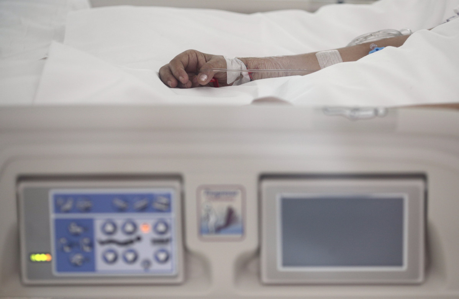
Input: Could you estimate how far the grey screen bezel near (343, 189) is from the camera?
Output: About 43.2 cm
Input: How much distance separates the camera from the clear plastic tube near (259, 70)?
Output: About 79.0 cm
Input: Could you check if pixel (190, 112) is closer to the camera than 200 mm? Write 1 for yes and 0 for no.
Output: 0
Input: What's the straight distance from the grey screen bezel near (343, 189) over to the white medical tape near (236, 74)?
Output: About 40.6 cm
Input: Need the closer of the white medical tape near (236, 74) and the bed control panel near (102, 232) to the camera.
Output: The bed control panel
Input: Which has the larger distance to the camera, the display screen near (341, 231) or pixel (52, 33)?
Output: Pixel (52, 33)
